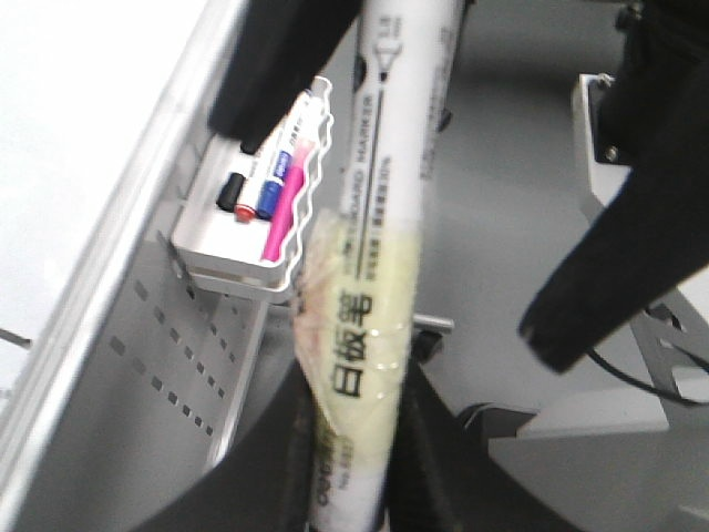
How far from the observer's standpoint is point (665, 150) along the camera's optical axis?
9.3cm

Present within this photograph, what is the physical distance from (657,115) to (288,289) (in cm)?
29.4

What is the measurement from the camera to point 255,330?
661 millimetres

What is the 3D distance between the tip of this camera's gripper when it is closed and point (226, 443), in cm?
54.6

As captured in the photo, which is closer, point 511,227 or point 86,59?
point 86,59

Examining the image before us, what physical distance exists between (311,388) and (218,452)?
0.56m

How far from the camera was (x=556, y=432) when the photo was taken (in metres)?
0.68

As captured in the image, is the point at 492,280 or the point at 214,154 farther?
the point at 492,280

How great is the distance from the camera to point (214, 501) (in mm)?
65

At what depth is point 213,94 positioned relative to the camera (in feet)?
1.02

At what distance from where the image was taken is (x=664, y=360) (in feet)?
1.51

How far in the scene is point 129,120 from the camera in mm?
266

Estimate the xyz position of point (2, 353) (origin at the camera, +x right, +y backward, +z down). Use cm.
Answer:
(-13.4, -20.9, 4.1)

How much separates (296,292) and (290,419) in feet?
0.10

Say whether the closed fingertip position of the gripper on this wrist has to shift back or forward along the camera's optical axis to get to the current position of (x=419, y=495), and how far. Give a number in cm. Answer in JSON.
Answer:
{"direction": "back", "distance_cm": 4.1}

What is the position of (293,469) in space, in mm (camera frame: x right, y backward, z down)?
(-8, -73, 30)

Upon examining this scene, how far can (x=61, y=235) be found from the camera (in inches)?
9.16

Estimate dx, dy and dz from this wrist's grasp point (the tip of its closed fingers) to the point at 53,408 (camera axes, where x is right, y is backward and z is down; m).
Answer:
(-0.115, -0.095, 0.030)

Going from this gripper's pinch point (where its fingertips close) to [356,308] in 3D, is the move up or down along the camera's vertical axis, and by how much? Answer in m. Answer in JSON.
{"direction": "up", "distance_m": 0.022}

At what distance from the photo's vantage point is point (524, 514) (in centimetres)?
6.5

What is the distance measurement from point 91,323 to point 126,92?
11.5cm

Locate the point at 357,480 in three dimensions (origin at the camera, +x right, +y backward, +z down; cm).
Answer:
(0.0, -9.9, 4.2)

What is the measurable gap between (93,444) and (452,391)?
838 millimetres

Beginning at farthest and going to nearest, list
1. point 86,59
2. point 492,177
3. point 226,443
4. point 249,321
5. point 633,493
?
point 492,177, point 249,321, point 226,443, point 633,493, point 86,59

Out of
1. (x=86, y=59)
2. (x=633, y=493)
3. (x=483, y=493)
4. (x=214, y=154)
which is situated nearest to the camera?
(x=483, y=493)

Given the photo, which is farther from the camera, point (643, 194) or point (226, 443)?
point (226, 443)

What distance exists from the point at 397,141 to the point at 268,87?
0.98 inches
